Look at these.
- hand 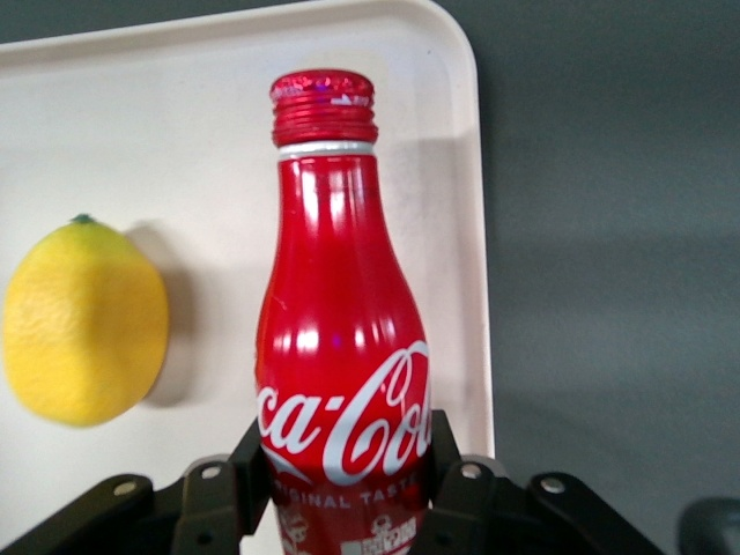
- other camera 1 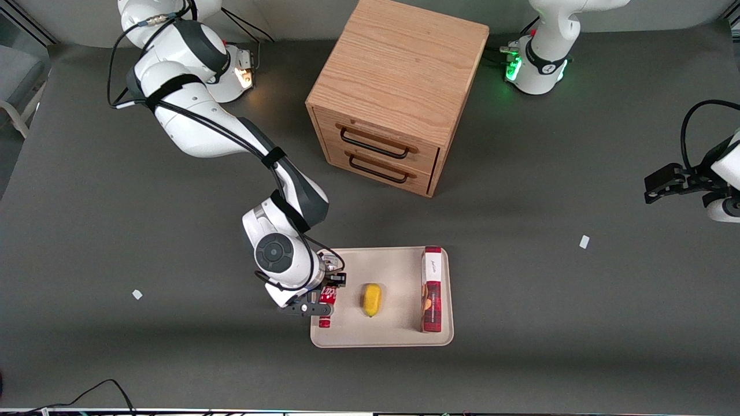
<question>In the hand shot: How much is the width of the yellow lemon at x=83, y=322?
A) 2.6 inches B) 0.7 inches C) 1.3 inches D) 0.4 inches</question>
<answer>A</answer>
